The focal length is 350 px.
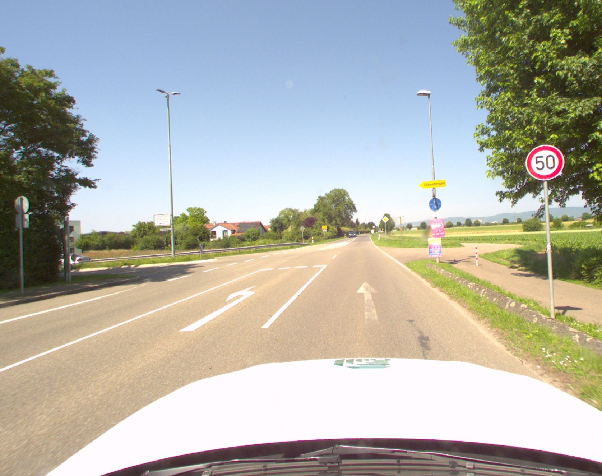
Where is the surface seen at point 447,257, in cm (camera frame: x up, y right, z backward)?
(-108, 838, -1869)

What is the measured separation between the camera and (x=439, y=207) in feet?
49.8

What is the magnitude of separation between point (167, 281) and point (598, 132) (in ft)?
50.7

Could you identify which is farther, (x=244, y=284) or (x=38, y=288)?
(x=38, y=288)

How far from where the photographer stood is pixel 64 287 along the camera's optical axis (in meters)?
15.0

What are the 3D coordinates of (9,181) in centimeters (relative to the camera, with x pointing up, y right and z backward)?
(212, -1064, -1504)

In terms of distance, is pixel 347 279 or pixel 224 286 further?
pixel 224 286

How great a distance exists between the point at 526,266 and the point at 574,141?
337 inches

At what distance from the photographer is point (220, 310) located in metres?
7.44

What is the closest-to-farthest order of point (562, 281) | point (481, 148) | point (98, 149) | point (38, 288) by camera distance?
point (562, 281), point (481, 148), point (38, 288), point (98, 149)

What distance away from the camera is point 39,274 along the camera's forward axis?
17.1 meters

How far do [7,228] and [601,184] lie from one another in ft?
70.0

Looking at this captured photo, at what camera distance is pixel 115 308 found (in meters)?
9.32

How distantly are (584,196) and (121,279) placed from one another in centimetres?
2001

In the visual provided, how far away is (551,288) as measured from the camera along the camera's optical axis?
9.12 meters

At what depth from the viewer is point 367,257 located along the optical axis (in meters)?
18.9

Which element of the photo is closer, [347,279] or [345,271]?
[347,279]

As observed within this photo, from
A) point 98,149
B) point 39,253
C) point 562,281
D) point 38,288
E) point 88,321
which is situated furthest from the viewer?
point 98,149

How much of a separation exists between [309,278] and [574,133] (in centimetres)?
879

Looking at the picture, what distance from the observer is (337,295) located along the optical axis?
8.14 metres

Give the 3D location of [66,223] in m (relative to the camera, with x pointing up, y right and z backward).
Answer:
(0.64, -9.99, -17.24)

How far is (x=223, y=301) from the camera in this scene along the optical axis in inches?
338

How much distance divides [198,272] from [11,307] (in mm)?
7540
